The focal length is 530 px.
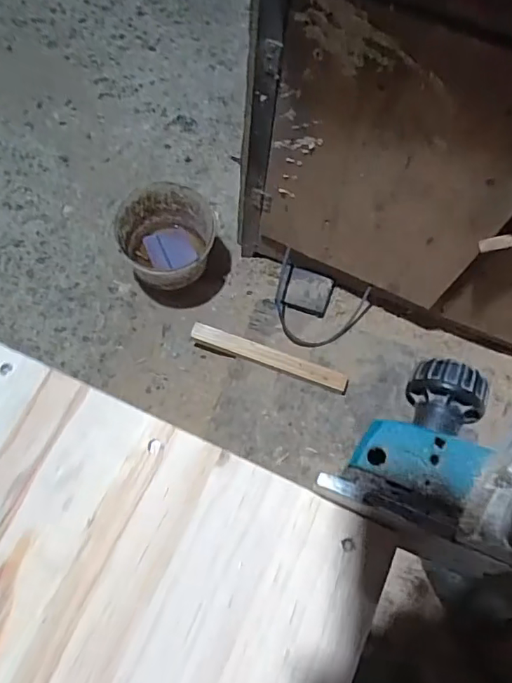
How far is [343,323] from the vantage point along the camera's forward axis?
118.6 centimetres

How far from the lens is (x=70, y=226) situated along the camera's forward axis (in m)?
1.254

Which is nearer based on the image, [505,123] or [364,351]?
[505,123]

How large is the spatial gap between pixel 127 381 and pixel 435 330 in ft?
2.285

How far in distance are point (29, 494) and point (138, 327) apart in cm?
95.8

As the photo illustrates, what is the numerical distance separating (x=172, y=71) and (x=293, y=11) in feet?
2.980

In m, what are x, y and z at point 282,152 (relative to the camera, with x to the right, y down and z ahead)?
(0.044, -0.315, 0.877)

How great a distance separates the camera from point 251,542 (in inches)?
9.87

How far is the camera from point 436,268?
973mm

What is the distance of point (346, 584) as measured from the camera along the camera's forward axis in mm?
249

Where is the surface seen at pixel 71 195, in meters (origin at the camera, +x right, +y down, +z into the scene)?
(-0.452, -0.356, 1.286)

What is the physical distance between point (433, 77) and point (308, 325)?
621mm

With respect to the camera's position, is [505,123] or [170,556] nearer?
[170,556]

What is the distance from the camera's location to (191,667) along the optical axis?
233 mm

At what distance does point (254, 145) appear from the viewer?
0.911 meters

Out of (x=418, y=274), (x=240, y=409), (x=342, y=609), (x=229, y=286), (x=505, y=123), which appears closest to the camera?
(x=342, y=609)

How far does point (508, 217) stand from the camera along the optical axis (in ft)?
2.555

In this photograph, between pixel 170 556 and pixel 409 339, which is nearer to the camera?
pixel 170 556

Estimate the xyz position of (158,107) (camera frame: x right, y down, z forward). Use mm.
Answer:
(-258, -621, 1397)

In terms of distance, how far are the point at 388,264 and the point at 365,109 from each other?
1.152ft

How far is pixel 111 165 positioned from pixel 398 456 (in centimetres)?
125.7

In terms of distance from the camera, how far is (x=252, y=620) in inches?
9.43

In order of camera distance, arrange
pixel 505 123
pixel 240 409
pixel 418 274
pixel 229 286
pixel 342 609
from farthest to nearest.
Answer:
pixel 229 286, pixel 240 409, pixel 418 274, pixel 505 123, pixel 342 609
